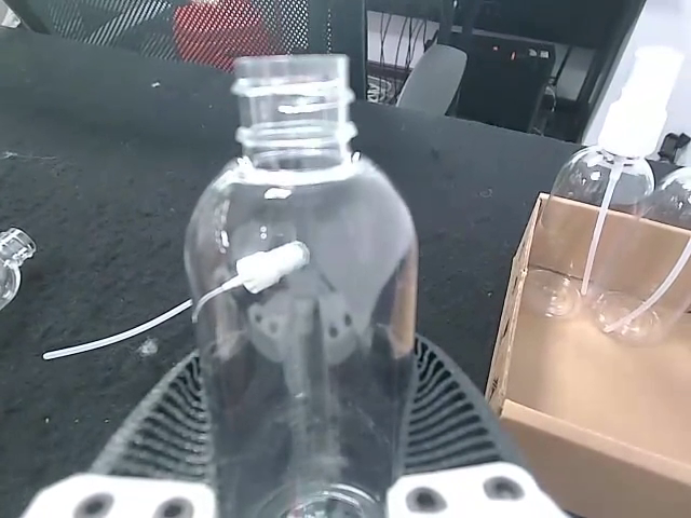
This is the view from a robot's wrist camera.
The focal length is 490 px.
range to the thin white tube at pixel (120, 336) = 250 mm
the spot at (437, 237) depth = 304 mm
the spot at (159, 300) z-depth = 266 mm
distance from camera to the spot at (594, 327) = 273 mm
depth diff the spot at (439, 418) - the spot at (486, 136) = -261 mm
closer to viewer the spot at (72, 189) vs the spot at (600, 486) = the spot at (600, 486)
